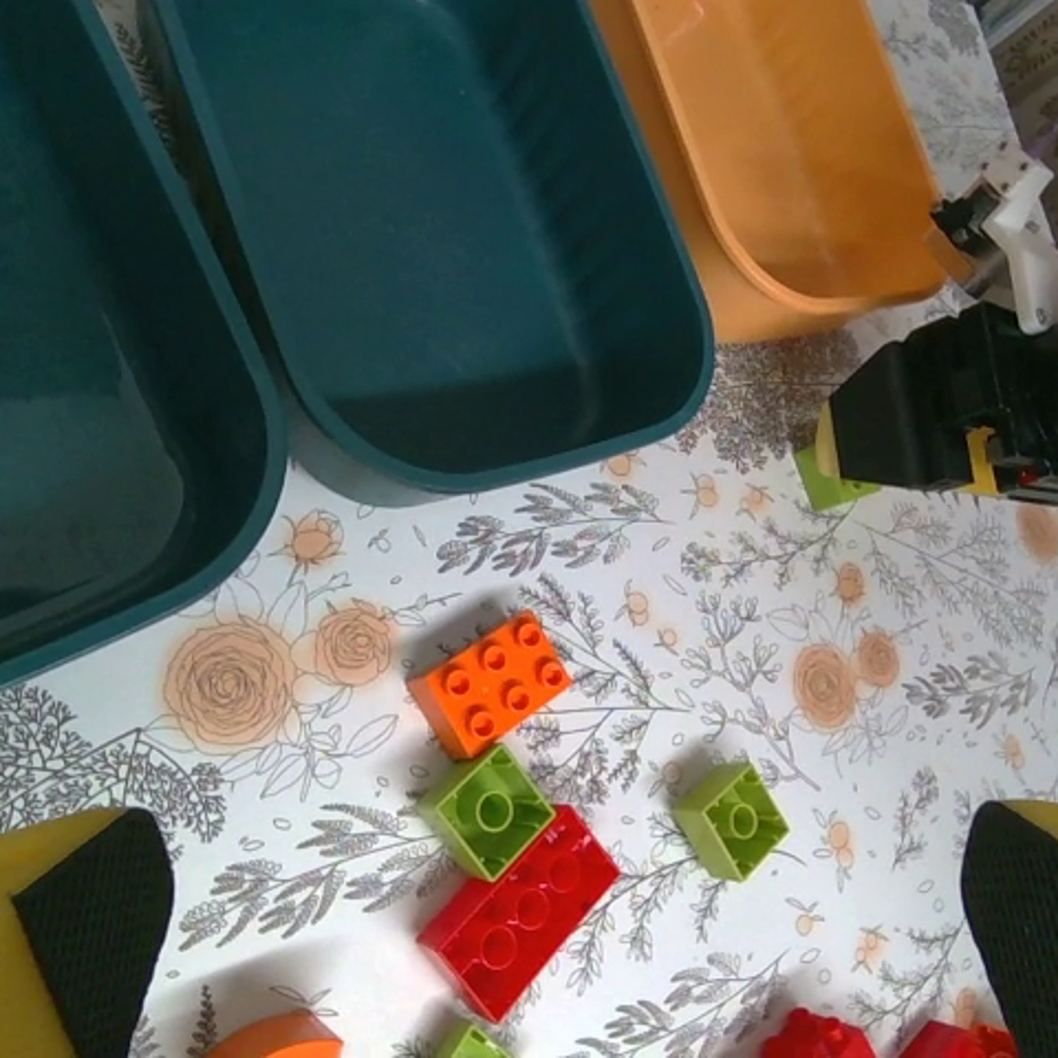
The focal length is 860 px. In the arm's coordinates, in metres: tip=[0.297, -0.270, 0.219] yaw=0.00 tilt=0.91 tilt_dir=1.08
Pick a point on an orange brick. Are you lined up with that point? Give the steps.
Orange brick: at (490, 682)
Spot straight below the gripper: (224, 827)
Gap right in the picture ≈ 0.078 m
Gap up in the picture ≈ 0.046 m
Picture right, in the arm's axes = (cos(yaw), sin(yaw)) = (cos(0.00), sin(0.00)) = (1.000, 0.000)
Picture up, in the arm's axes = (-sin(yaw), cos(yaw)) = (0.000, 1.000)
Move = gap right * picture right + gap up * picture up = 0.078 * (1.000, 0.000) + 0.046 * (0.000, 1.000) = (0.078, 0.046) m
Target = tip + move = (0.297, -0.270) + (0.078, 0.046) = (0.375, -0.224) m
Distance to move = sqrt(0.078^2 + 0.046^2) = 0.091 m
Lined up (within 0.02 m)? 0.091 >= 0.02, so no
